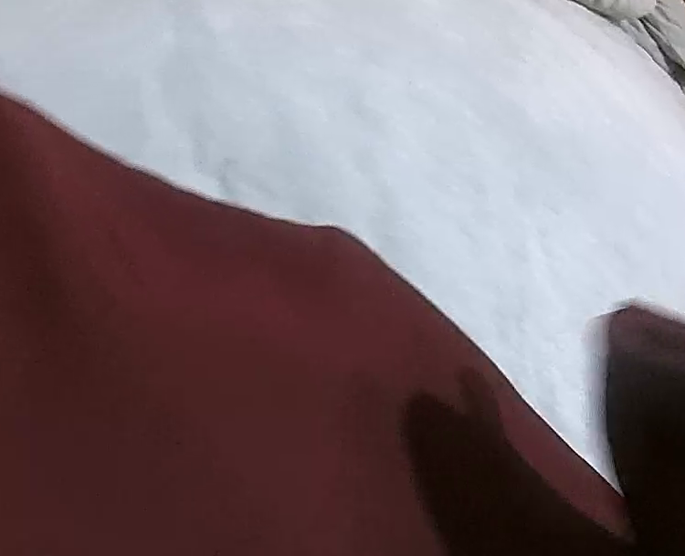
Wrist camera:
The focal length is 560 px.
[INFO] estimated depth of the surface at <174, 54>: 12.0 inches.
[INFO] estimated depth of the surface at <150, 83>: 11.0 inches.
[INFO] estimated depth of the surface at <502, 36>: 25.9 inches.
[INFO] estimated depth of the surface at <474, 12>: 26.1 inches.
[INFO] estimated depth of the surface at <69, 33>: 10.9 inches.
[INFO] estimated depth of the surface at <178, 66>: 11.9 inches.
